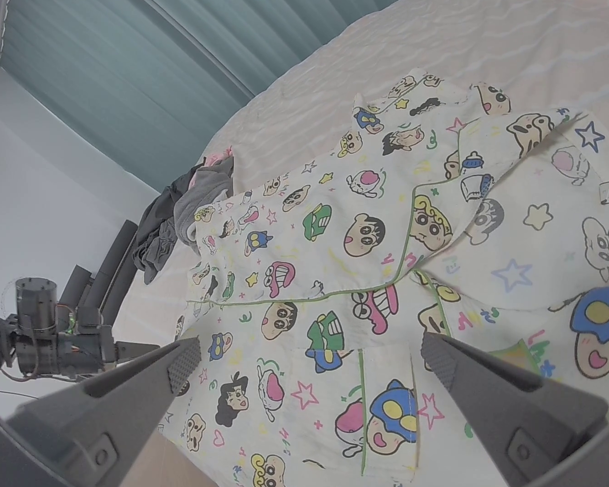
- How far back from the lens is the spot at pixel (x=242, y=349)?
- Roughly 0.266m.
- Is the spot at pixel (x=284, y=314) in excess of 0.1m from the lens? Write 1 for yes and 0 for no.
- 1
- How far is the spot at pixel (x=411, y=365) located from the spot at pixel (x=284, y=314)?
- Looks like 0.141m.
- depth check: the spot at pixel (x=267, y=279) vs the spot at pixel (x=313, y=130), which is farther
- The more distant is the spot at pixel (x=313, y=130).
- Does the spot at pixel (x=411, y=365) appear deeper in the image than the spot at pixel (x=158, y=324)? Write 1 for yes and 0 for no.
- 0
